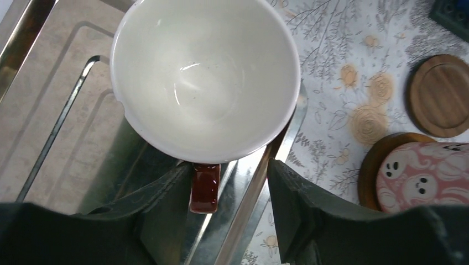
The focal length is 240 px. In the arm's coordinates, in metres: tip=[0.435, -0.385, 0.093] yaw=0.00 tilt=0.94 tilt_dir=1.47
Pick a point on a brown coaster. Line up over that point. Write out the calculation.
Brown coaster: pixel (437, 99)
Spot straight below the gripper: (221, 160)
Gap right in the picture ≈ 0.229 m
Gap up in the picture ≈ 0.064 m
Picture right, in the arm's axes = (cos(yaw), sin(yaw)) = (cos(0.00), sin(0.00)) = (1.000, 0.000)
Picture up, in the arm's axes = (-sin(yaw), cos(yaw)) = (0.000, 1.000)
Move = gap right × picture right + gap up × picture up = 0.229 × (1.000, 0.000) + 0.064 × (0.000, 1.000) = (0.229, 0.064) m
Target = tip + move = (0.435, -0.385) + (0.229, 0.064) = (0.664, -0.321) m
Length of the move = √(0.229² + 0.064²) = 0.238 m
Lined up to begin with (within 0.02 m)? 0.238 ≥ 0.02, so no
